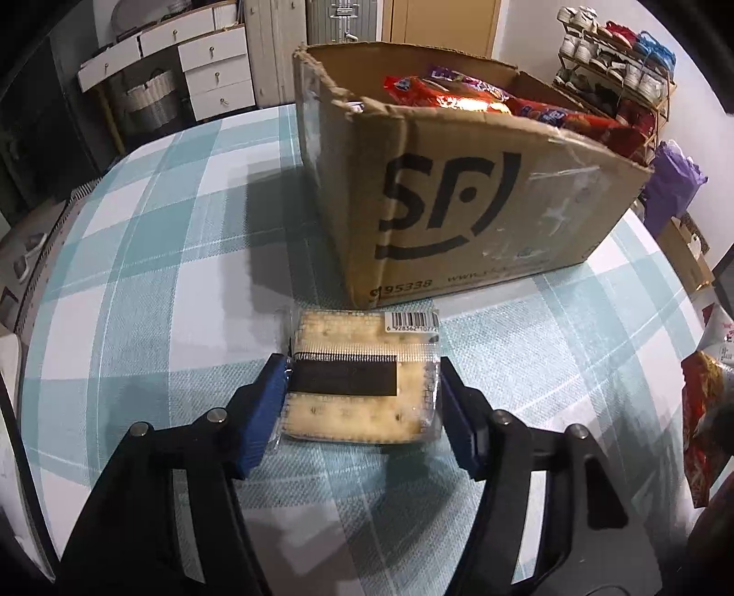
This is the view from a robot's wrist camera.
Operator: camera distance: the surface at (325, 164) less than the surface at (517, 96)?
Robot: yes
Operator: I'd like the distance from the camera to the surface at (521, 213). Use centimetres. Reply in plain English.
Robot: Somewhere near 12 cm.
Operator: Does the surface at (231, 185) lie farther from the camera than the surface at (177, 102)?
Robot: no
